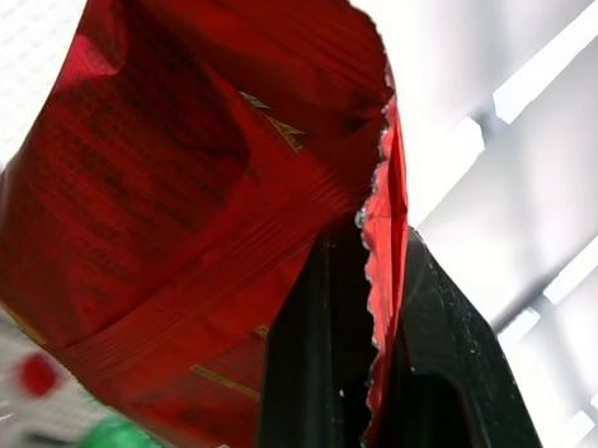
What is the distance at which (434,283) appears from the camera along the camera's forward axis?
7.2cm

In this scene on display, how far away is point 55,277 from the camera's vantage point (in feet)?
0.442

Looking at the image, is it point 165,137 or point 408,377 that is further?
point 165,137

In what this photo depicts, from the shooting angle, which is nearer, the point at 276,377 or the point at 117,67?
the point at 276,377

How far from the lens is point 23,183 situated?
5.05 inches

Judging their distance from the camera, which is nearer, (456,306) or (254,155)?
(456,306)

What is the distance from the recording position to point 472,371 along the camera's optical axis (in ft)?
0.207

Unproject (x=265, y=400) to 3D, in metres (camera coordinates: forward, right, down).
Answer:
(0.064, -0.004, 0.022)

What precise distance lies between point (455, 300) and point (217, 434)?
0.092 meters

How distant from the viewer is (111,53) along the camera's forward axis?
0.352 ft

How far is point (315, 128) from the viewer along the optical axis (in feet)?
0.295

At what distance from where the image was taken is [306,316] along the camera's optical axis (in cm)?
6.9

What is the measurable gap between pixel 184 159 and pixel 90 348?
61 millimetres

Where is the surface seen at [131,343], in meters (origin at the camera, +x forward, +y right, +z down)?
(0.128, -0.042, 0.030)

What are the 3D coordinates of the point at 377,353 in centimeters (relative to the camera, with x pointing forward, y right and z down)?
(6.5, 1.0, 1.7)

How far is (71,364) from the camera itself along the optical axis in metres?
0.145

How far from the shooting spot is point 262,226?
0.109m

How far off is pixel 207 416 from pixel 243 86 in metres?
0.088

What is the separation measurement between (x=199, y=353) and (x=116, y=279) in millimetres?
28

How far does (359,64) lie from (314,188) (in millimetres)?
33
